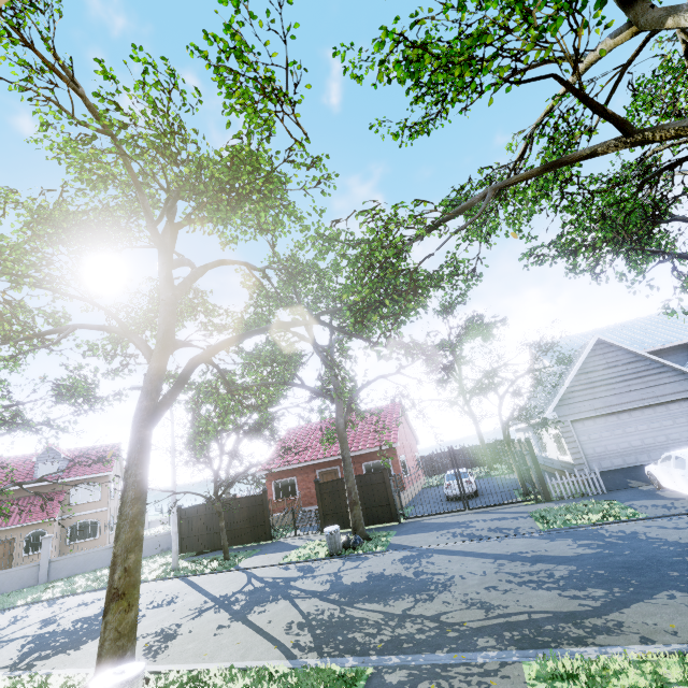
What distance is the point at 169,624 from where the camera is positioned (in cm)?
952

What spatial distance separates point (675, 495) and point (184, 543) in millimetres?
23151

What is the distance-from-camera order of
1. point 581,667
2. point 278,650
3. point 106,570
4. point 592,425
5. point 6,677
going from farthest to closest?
point 106,570
point 592,425
point 6,677
point 278,650
point 581,667

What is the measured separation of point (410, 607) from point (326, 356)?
38.8 ft

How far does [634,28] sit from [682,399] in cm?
1602

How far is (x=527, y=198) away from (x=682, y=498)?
1141 cm

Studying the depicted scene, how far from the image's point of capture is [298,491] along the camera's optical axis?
22.2 metres

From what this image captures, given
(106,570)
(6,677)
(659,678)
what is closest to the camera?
(659,678)

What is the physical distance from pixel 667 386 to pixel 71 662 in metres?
23.5

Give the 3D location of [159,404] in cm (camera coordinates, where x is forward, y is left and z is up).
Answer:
(790, 423, -139)

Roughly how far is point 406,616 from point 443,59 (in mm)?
10239

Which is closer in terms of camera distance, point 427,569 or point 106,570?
point 427,569

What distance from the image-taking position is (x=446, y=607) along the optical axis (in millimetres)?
7219

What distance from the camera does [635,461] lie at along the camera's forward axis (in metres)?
15.6

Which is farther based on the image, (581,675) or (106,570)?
(106,570)

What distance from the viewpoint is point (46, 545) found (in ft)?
67.4

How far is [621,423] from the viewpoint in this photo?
16.2 meters

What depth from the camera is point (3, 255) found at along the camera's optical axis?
6676mm

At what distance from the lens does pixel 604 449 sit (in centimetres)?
1611

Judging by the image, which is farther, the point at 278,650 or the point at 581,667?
the point at 278,650

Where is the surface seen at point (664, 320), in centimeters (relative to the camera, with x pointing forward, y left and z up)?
(2572, -2399, 173)

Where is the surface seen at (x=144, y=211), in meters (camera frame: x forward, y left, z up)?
(10.09, 5.85, 3.90)

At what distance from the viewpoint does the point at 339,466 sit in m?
23.7
